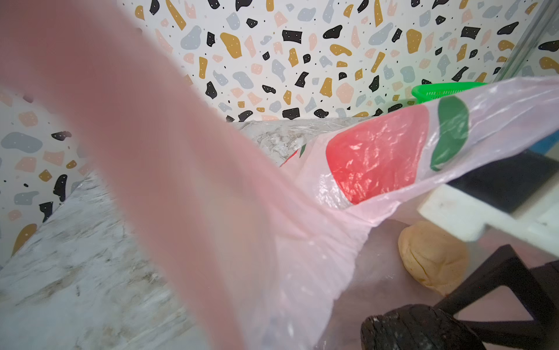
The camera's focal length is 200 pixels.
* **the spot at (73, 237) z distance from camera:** 12 inches
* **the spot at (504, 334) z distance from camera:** 5 inches
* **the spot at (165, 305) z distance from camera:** 10 inches
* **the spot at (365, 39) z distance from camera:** 21 inches
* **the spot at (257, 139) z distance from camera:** 21 inches
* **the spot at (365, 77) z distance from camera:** 23 inches
